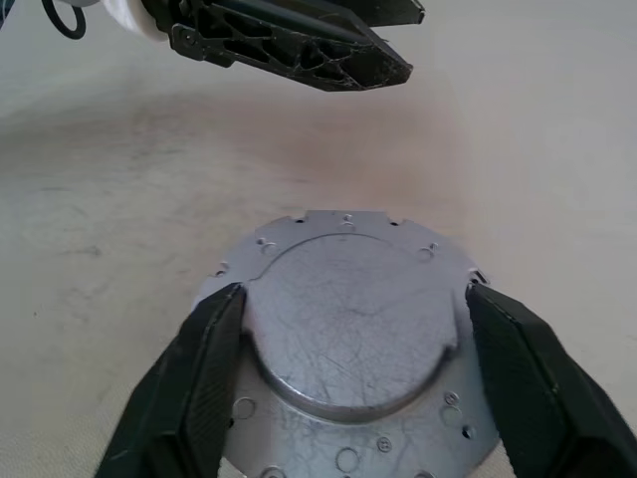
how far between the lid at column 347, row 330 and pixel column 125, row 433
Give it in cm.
5.0 centimetres
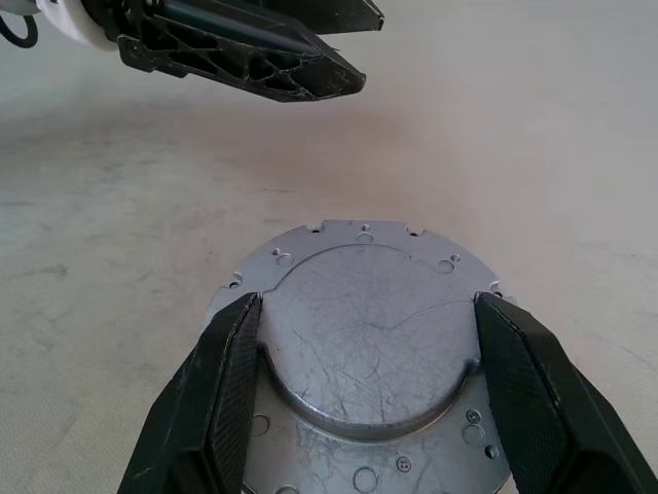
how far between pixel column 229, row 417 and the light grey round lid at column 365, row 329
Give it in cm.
3.8 centimetres
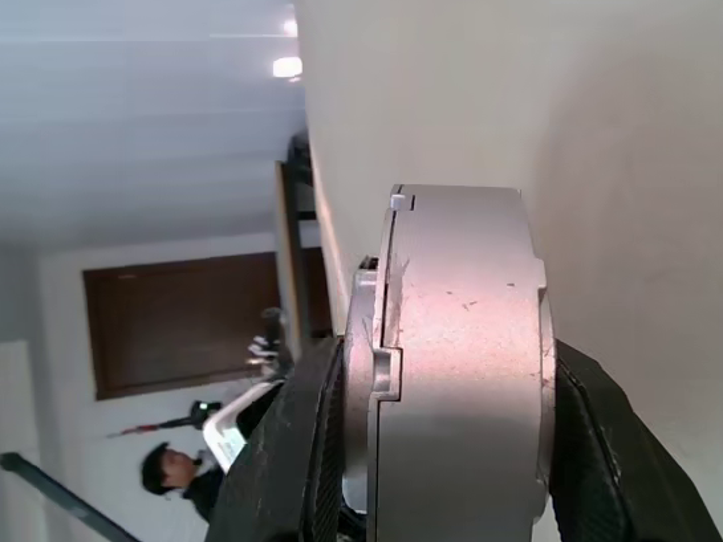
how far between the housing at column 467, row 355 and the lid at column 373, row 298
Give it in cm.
1.8 centimetres
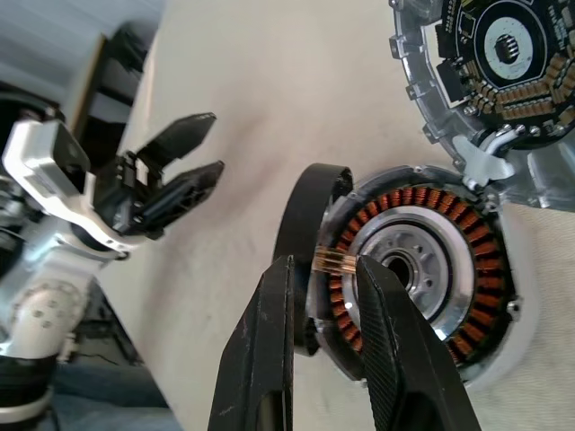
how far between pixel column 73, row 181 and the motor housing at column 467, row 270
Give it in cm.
23.7 centimetres
